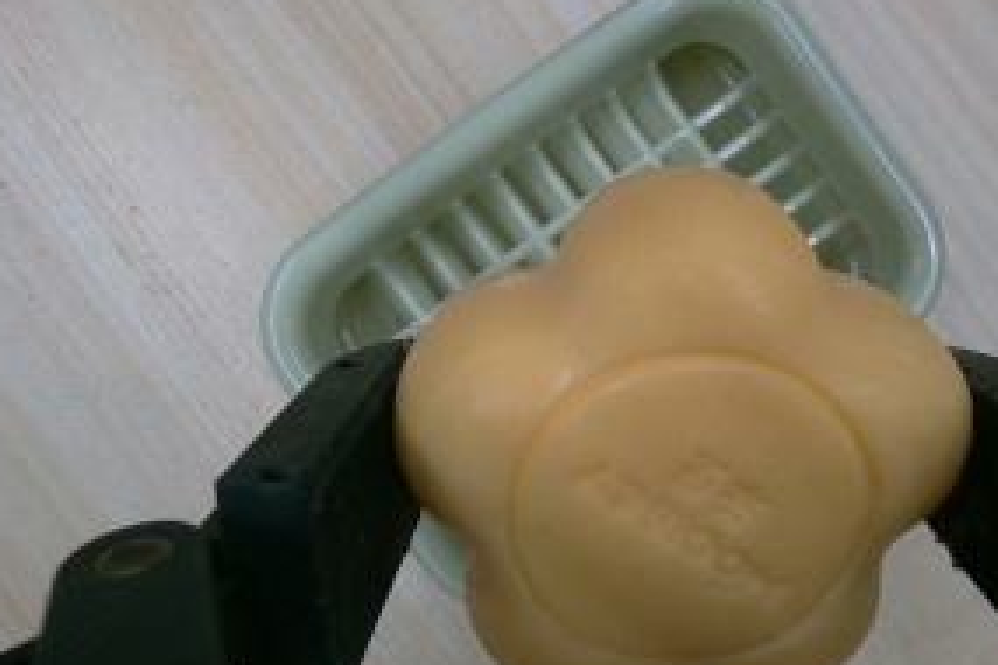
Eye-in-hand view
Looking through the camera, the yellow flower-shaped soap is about 7.0 centimeters away.
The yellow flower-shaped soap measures 5.3 centimeters across.
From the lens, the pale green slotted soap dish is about 16.3 centimeters away.
